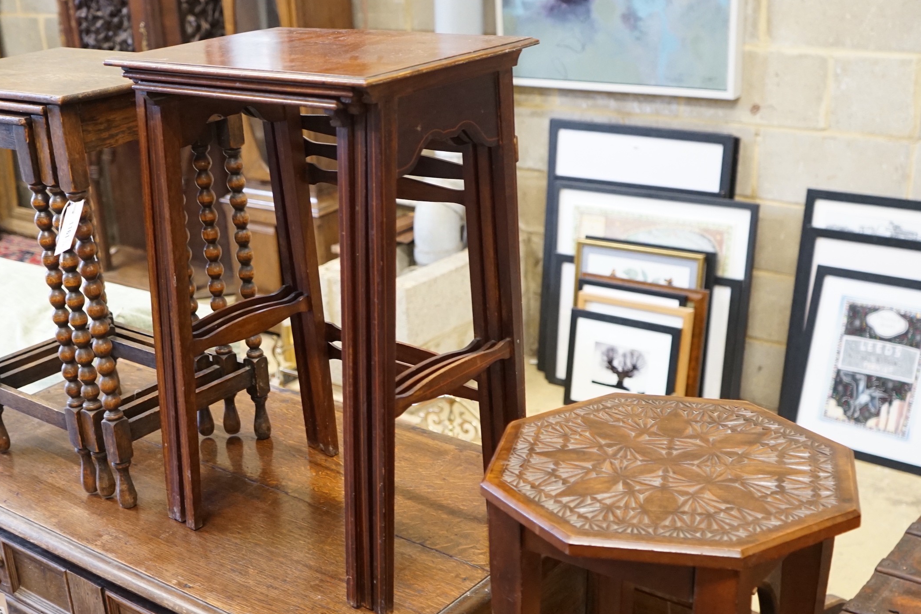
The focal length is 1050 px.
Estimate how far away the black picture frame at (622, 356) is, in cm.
316.2
